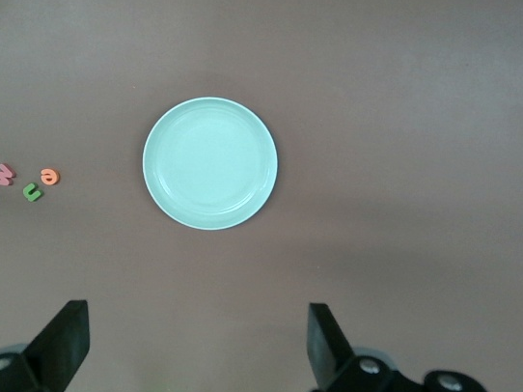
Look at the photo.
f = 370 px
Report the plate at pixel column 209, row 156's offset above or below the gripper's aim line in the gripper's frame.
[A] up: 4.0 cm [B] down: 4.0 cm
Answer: A
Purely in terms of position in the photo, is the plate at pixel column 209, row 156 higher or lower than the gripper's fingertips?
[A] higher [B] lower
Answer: A
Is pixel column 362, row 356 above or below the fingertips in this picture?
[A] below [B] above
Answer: A
